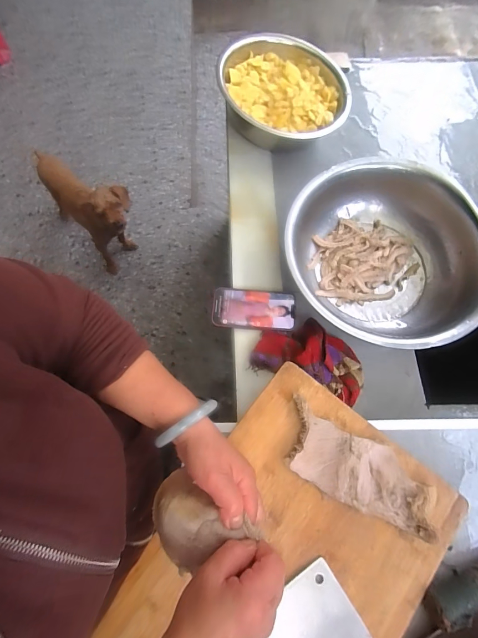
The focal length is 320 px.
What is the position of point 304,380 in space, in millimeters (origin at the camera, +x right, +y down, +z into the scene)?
(98, 92, 475)

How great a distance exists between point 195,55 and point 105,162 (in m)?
1.04

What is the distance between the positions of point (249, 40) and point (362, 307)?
596 mm

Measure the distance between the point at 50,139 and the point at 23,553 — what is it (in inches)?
70.98

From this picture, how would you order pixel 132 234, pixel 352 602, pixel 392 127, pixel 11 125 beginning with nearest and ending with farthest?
pixel 352 602 → pixel 392 127 → pixel 132 234 → pixel 11 125

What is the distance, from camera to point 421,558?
41.6 cm

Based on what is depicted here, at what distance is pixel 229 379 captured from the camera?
4.043ft

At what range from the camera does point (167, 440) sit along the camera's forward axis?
1.056ft

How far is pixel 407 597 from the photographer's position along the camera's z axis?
0.41 meters

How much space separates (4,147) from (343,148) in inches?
63.41

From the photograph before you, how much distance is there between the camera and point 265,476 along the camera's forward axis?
1.428ft

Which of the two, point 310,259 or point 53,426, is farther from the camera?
point 310,259

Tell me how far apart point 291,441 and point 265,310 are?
227 mm

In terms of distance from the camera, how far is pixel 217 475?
29.5 centimetres

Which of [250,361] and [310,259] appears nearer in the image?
[250,361]

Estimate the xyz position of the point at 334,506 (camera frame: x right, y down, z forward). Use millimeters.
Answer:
(128, 252, 431)

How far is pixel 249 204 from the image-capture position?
65.6 cm

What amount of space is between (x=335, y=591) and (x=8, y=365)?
45.6 centimetres

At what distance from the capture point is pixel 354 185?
61.6 centimetres

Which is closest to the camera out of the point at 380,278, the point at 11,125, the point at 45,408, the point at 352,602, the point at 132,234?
the point at 45,408

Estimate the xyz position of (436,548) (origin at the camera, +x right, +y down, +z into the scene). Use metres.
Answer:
(0.259, 0.302, 0.420)

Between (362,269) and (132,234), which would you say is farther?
(132,234)

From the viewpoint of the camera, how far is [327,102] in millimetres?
671
